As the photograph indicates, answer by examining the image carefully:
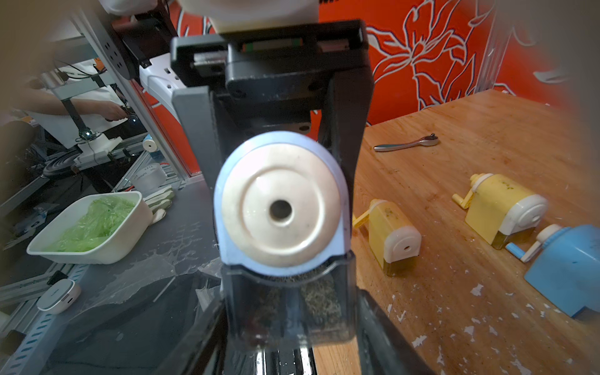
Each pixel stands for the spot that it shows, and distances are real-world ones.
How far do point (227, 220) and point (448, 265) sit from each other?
0.359m

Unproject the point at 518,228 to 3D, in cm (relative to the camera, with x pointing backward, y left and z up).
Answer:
(-27.9, -30.0, -5.7)

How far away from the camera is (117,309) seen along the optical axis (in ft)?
1.237

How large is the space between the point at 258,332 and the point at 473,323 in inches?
12.00

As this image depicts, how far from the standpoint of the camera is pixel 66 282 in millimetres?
415

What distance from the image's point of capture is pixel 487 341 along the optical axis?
239mm

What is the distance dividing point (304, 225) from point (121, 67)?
1.140ft

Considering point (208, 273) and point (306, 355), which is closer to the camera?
point (306, 355)

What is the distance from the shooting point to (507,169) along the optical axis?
1.384 ft

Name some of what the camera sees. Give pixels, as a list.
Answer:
- clear tray (288, 305)

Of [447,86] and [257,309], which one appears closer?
[257,309]

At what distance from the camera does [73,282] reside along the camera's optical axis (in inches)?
16.35

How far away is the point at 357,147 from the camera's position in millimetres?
102

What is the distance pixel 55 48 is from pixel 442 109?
3.426 ft

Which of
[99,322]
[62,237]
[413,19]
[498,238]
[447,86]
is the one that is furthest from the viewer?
[447,86]

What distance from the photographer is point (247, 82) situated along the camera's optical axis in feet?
0.322

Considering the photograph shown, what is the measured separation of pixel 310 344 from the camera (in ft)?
0.287

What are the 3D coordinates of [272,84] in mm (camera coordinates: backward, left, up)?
(-101, 10, 44)
